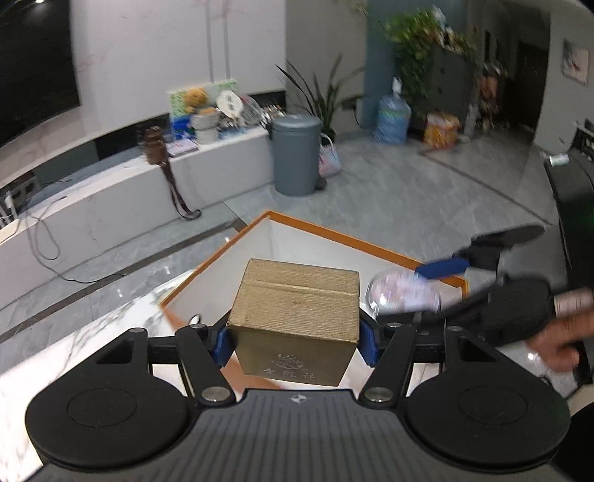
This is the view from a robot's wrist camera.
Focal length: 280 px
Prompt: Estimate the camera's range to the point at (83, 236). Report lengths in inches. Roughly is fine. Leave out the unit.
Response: 40

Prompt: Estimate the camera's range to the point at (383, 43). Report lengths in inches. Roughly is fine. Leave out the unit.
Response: 68

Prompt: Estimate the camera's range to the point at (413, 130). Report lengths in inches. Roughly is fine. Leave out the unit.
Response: 89

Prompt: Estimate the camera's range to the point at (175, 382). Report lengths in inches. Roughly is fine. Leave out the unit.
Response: 12

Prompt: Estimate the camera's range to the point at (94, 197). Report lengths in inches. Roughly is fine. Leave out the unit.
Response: 38

